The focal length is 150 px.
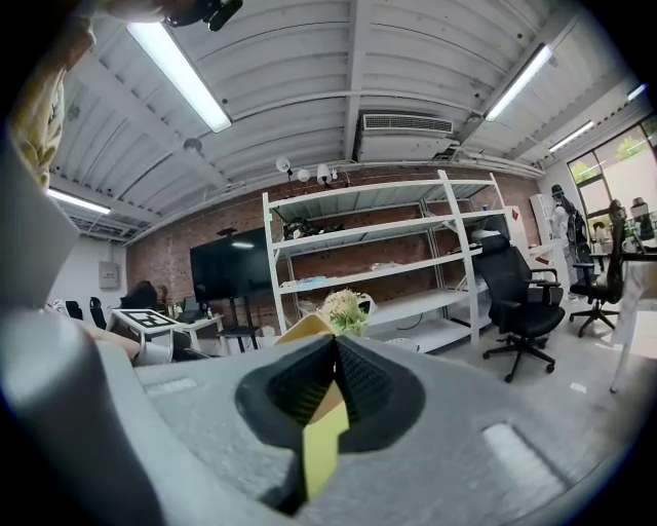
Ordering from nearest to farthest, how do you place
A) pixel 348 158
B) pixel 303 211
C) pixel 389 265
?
1. pixel 389 265
2. pixel 303 211
3. pixel 348 158

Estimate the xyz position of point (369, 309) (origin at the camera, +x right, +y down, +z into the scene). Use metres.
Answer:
(0.390, 0.506, 1.523)

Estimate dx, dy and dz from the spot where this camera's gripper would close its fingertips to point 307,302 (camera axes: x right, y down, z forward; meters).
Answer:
(-0.224, 0.366, 1.390)

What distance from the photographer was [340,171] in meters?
2.26

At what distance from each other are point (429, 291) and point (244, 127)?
339.2cm

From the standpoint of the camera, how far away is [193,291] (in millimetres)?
2262

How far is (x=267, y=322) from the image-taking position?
2129 mm

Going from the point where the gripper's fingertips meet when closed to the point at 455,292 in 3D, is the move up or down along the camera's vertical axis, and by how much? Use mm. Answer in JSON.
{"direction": "down", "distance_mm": 348}

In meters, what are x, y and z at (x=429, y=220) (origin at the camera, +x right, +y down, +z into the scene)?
(1.071, -0.432, 1.495)

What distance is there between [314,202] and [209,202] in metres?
2.07

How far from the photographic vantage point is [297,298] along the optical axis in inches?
83.89

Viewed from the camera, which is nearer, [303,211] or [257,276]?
[257,276]

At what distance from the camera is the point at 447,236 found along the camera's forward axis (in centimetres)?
213.9

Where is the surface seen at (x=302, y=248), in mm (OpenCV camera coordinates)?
(-343, -146, 1845)

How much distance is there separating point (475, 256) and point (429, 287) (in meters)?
0.80

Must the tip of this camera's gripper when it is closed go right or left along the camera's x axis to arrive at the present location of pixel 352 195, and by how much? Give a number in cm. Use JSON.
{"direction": "right", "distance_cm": 25.5}

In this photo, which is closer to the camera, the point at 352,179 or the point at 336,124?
the point at 336,124

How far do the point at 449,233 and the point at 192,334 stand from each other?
396.0cm

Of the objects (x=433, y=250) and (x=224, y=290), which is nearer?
(x=224, y=290)

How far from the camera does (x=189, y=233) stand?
93.12 inches

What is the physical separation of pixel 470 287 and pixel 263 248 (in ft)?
7.95

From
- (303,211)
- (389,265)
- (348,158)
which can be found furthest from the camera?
(348,158)

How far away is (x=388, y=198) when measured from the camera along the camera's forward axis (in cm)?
191.2

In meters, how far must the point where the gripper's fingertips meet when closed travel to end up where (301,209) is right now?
1.90

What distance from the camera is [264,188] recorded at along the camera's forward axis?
92.51 inches

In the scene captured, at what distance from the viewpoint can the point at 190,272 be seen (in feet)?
7.52

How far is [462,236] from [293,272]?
219.1cm
